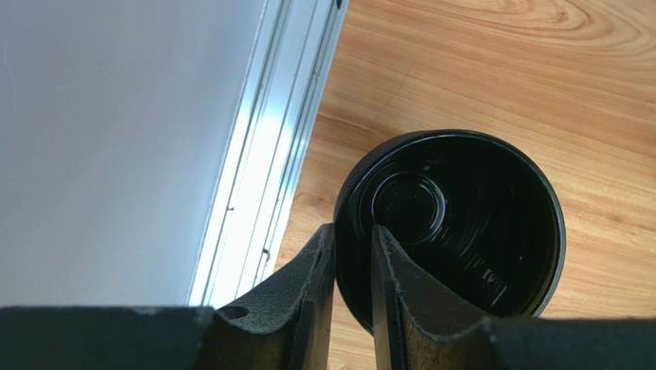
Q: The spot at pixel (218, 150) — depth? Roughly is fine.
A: 31 cm.
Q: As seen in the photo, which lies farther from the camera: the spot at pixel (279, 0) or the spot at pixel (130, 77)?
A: The spot at pixel (279, 0).
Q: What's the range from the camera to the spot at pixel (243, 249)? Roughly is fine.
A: 33 cm.
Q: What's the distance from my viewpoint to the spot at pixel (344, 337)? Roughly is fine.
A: 29 cm.
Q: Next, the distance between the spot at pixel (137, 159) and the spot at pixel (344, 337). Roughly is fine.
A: 18 cm.
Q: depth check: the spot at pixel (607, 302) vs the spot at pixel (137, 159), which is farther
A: The spot at pixel (607, 302).
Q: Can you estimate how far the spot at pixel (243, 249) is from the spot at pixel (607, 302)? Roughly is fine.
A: 28 cm.
